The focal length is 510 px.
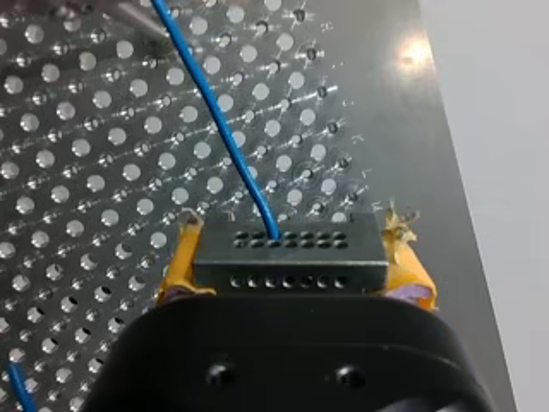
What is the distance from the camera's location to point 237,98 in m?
0.272

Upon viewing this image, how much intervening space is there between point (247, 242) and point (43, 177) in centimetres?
19.6

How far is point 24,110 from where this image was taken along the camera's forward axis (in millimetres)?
270

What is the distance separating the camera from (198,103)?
27.1 cm

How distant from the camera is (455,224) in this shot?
0.289 m

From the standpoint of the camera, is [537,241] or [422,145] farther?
[537,241]

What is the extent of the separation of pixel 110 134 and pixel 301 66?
106mm

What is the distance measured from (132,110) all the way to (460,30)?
180 mm

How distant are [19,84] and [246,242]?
0.668 feet

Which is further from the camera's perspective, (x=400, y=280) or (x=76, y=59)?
(x=76, y=59)

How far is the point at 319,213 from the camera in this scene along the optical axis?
28.5cm

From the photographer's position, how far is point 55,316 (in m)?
0.292

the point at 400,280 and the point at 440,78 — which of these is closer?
the point at 400,280

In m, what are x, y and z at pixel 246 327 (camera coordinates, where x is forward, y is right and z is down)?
(0.082, -0.004, 0.019)

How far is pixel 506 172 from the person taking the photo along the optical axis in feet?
0.964

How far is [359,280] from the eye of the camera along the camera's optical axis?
0.377 feet

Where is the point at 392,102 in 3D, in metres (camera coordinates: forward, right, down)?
(0.274, 0.063, -0.056)
